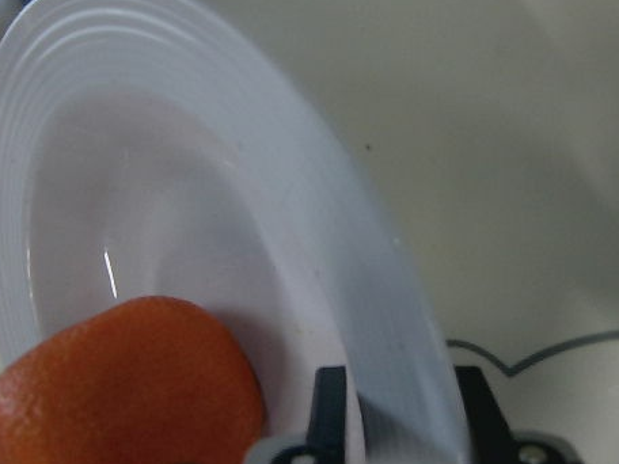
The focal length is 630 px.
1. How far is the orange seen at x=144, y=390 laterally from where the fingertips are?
Looks like 0.065 m left.
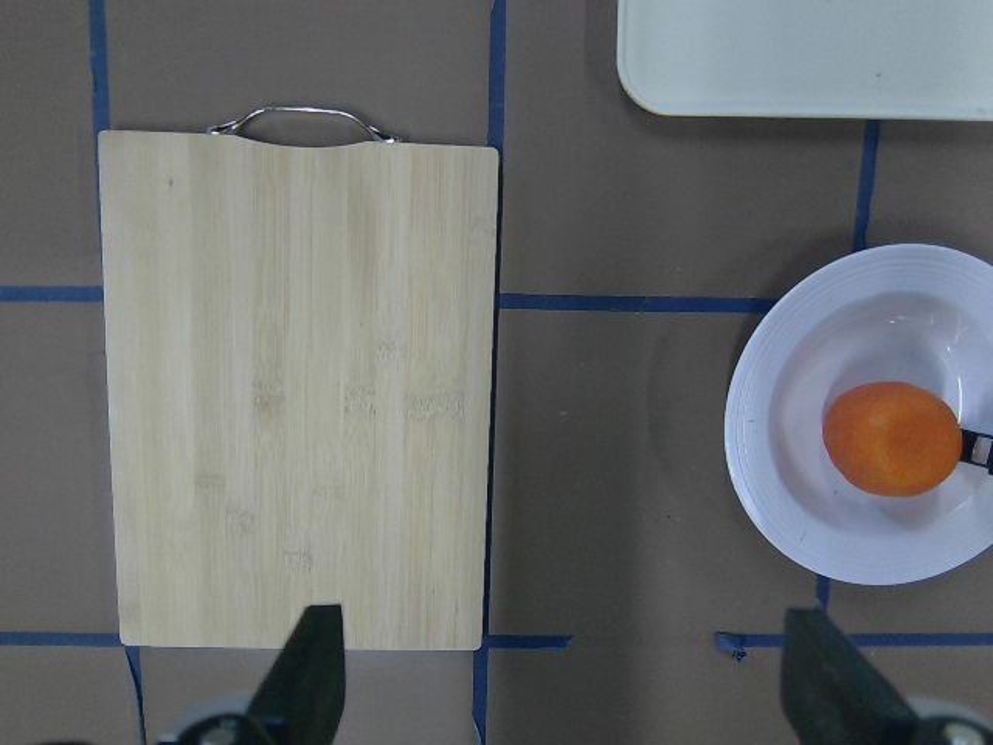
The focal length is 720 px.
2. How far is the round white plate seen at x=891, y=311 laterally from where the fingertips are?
Looks like 0.239 m right.
